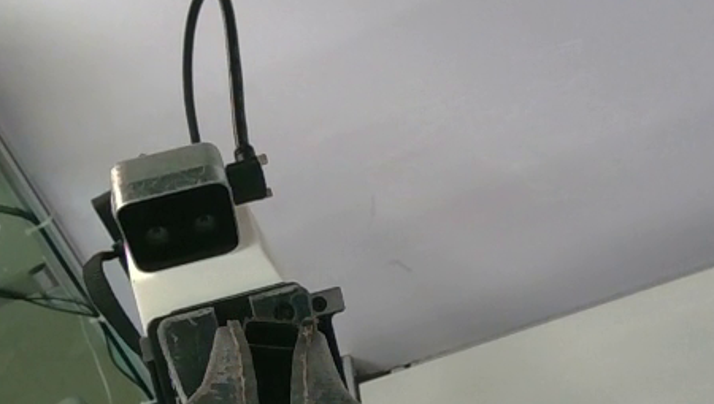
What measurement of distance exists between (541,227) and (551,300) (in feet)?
0.39

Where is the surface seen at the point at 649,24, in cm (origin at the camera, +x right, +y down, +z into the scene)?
(34.1, -20.7, 86.5)

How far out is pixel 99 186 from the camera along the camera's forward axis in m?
0.88

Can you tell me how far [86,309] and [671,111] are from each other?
2.679ft

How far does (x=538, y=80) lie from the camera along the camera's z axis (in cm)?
87.9

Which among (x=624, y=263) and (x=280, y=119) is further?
(x=624, y=263)

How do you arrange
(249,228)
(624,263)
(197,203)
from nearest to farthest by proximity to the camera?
(197,203), (249,228), (624,263)

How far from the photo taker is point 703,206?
96.8cm

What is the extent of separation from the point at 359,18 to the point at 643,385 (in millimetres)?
531

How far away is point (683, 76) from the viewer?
35.17 inches

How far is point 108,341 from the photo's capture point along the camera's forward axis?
98.2cm

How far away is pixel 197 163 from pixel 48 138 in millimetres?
694

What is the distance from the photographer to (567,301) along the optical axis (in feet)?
3.31

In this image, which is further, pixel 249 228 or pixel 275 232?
pixel 275 232

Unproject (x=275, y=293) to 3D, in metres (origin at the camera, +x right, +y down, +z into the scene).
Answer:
(-0.030, 0.034, 0.246)

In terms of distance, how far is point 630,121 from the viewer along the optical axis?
91.1cm

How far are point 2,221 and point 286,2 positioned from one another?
46.5 centimetres

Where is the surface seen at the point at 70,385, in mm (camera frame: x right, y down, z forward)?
(-489, 313, 1100)

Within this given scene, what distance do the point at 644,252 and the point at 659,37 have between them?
0.29 metres

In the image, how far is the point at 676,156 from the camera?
0.94m

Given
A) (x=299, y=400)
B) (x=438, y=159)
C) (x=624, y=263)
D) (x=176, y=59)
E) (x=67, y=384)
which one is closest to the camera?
(x=299, y=400)

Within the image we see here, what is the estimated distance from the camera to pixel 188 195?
0.24 metres

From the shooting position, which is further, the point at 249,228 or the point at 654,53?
the point at 654,53
